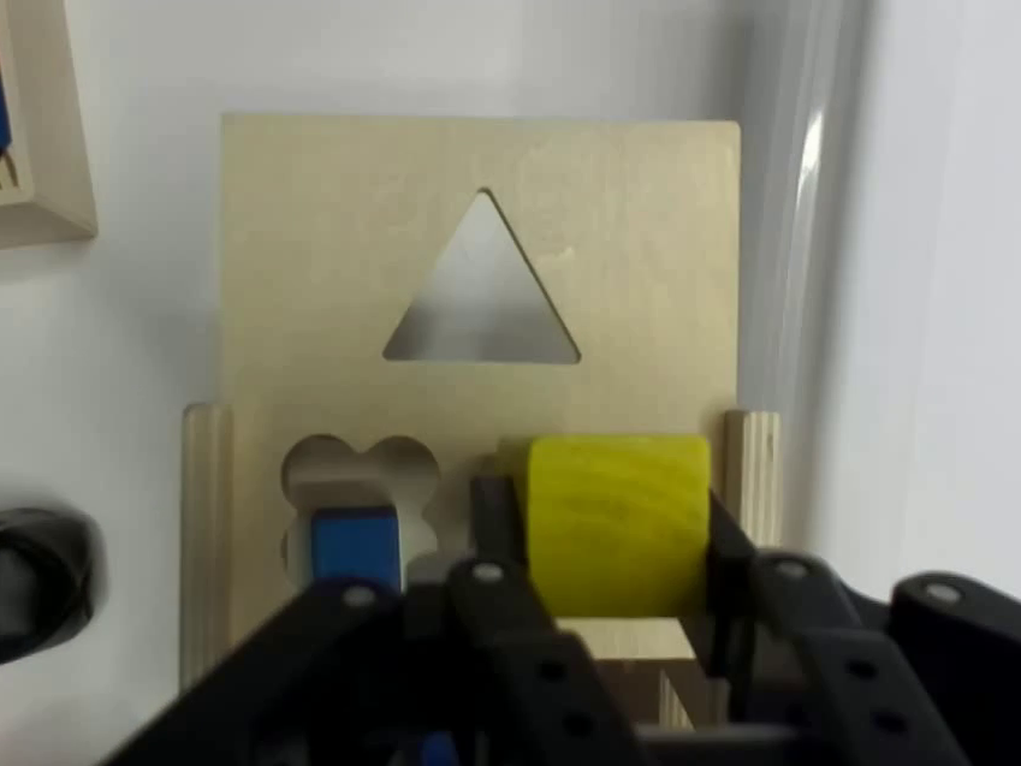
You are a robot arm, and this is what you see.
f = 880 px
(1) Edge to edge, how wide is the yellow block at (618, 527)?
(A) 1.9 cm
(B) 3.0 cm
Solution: B
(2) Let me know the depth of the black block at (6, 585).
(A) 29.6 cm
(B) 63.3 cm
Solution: A
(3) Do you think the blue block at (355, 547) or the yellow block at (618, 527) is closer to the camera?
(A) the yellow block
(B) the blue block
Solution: A
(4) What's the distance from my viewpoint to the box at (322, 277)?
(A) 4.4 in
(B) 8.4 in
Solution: B
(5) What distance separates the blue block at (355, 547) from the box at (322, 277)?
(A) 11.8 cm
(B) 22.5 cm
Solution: A
